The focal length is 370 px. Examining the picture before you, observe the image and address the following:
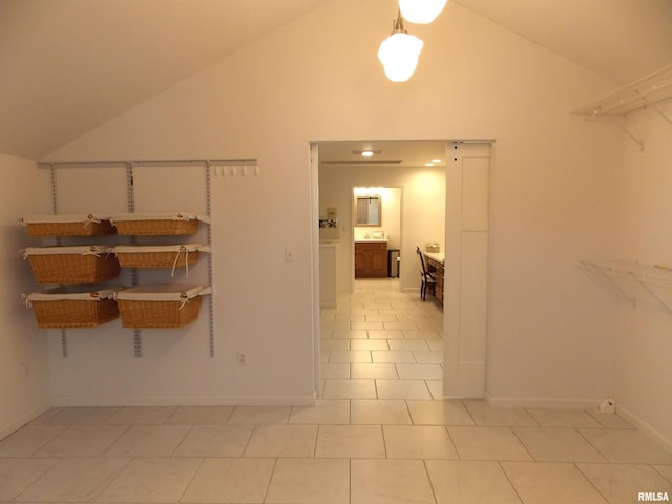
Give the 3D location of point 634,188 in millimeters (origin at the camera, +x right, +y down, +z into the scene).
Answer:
(2160, -459, 2678)

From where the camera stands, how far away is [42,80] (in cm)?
213

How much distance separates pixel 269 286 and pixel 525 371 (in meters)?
2.14

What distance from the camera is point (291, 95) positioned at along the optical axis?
283cm

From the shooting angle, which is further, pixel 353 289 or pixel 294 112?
pixel 353 289

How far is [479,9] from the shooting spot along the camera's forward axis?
272 centimetres

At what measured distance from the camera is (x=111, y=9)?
190cm

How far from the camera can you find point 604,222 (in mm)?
2822

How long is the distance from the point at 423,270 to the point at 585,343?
389 cm

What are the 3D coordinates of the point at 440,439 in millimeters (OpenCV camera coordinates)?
(712, 1278, 2525)

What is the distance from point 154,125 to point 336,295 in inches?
175

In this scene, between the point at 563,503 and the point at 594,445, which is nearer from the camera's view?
the point at 563,503

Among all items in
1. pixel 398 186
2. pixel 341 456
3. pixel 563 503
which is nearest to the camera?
pixel 563 503

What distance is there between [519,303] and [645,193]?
113 centimetres

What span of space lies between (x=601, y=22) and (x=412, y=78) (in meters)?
1.18

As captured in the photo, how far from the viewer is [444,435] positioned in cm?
258

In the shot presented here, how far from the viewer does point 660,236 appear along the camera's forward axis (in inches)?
96.5

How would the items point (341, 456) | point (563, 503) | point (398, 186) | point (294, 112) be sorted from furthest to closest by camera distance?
point (398, 186) > point (294, 112) > point (341, 456) > point (563, 503)

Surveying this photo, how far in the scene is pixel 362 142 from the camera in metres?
2.92

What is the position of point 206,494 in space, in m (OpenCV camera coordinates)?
(-0.71, 1.33, 2.03)

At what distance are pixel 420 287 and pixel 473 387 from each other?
14.5 feet

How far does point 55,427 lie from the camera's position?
8.87 ft

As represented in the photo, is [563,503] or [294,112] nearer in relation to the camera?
[563,503]
